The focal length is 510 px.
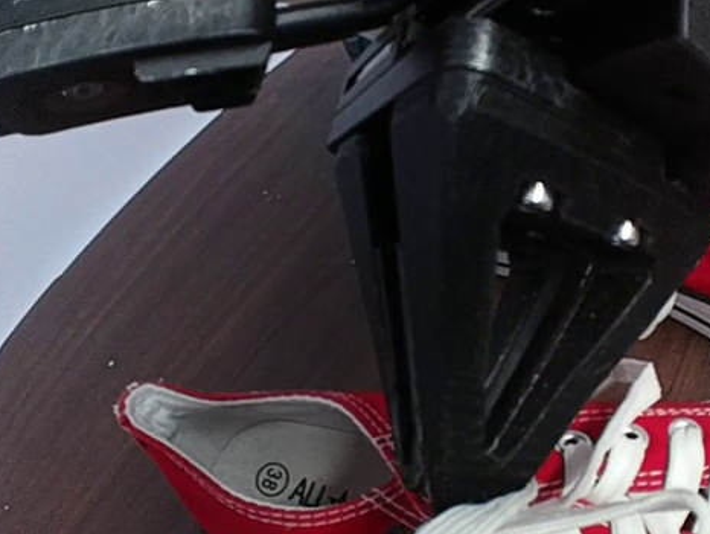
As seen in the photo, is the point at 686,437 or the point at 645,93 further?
the point at 686,437

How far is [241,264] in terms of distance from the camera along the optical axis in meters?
0.290

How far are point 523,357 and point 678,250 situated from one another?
0.035 metres

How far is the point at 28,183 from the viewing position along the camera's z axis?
1.158 ft

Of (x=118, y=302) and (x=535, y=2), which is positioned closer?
(x=535, y=2)

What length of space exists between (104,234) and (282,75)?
213 millimetres

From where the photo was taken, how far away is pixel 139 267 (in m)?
0.327

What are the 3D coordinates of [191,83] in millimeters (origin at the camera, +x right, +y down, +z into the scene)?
(-25, -27, 71)

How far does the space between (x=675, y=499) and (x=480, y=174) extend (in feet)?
0.307

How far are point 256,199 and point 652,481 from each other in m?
0.281

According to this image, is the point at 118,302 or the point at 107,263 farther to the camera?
the point at 107,263

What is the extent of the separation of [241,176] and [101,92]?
289 millimetres

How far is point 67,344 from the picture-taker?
30.4 centimetres

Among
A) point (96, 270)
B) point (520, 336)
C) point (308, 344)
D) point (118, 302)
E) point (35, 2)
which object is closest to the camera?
point (35, 2)

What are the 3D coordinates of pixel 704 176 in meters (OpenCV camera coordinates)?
(0.058, -0.016, 0.071)

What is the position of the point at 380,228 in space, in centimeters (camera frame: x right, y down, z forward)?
(0.5, -0.8, 10.4)

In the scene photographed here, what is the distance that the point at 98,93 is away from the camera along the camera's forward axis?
71 mm

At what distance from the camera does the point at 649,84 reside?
0.061 m

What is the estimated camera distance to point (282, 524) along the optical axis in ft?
0.392

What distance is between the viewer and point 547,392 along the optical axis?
0.280ft

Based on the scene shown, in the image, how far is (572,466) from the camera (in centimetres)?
11.0

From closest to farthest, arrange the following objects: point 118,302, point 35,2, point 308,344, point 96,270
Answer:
point 35,2 → point 308,344 → point 118,302 → point 96,270
